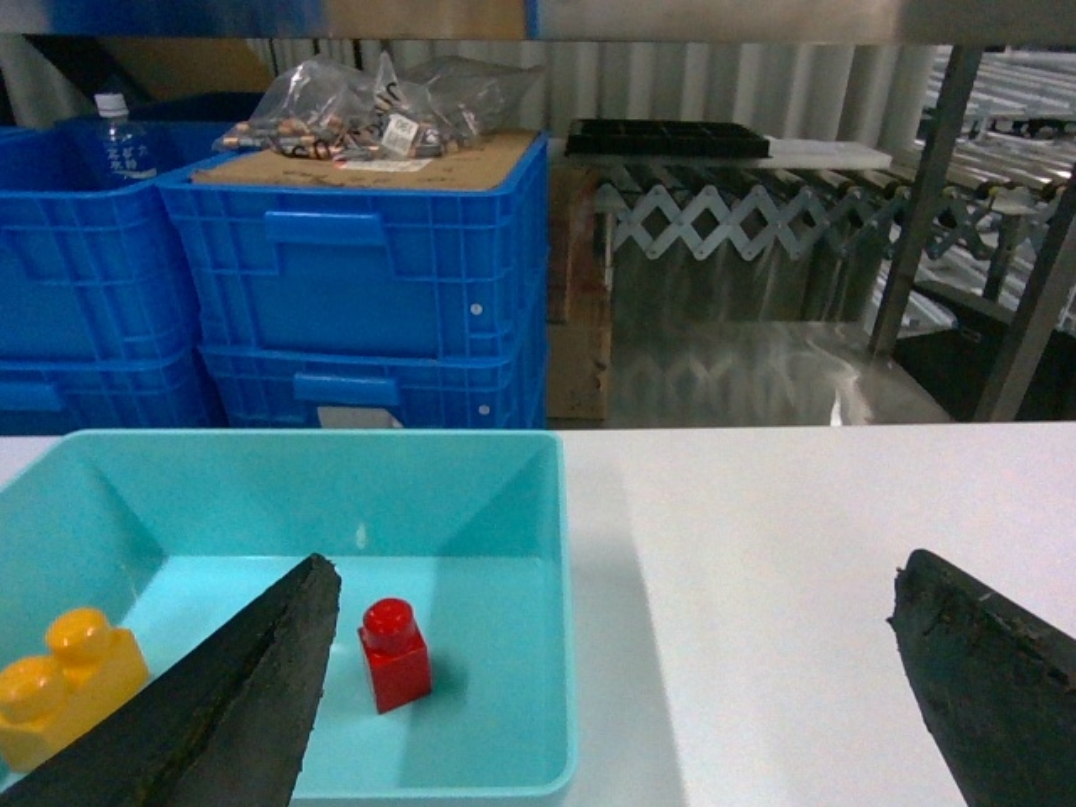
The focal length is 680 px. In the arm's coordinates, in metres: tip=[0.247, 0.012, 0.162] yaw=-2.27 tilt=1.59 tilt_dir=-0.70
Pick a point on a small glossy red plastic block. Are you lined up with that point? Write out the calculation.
Small glossy red plastic block: at (394, 646)
Spot straight below the gripper: below the picture
Offset right in the picture ≈ -0.092 m
Offset up in the picture ≈ 0.173 m
Picture right, in the arm's axes = (cos(yaw), sin(yaw)) = (cos(-2.27), sin(-2.27)) = (-0.644, -0.765)
Picture up, in the arm's axes = (-sin(yaw), cos(yaw)) = (0.765, -0.644)
Move = offset right × picture right + offset up × picture up = -0.092 × (-0.644, -0.765) + 0.173 × (0.765, -0.644) = (0.192, -0.041) m
New position = tip + move = (0.247, 0.012) + (0.192, -0.041) = (0.439, -0.029) m
Length of the move = √(0.192² + (-0.041)²) = 0.196 m
Lined up (within 0.02 m)? 0.196 ≥ 0.02, so no
